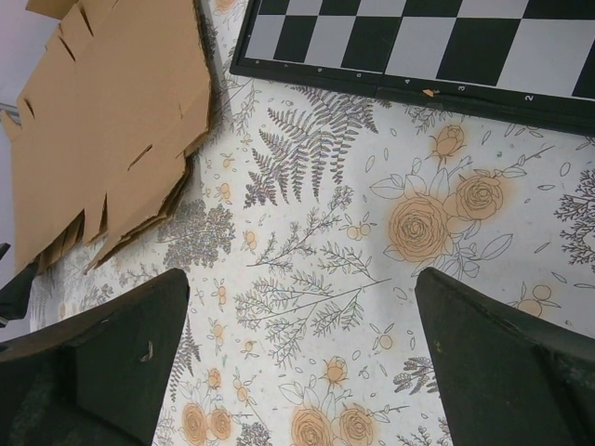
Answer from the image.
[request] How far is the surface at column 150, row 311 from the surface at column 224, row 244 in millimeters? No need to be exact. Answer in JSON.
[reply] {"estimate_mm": 263}
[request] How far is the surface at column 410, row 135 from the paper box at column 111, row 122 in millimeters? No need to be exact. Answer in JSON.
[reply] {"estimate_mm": 423}
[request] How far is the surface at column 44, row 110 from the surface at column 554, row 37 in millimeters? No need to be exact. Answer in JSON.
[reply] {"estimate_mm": 768}
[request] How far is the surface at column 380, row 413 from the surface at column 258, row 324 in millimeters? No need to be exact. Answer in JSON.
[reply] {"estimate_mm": 123}
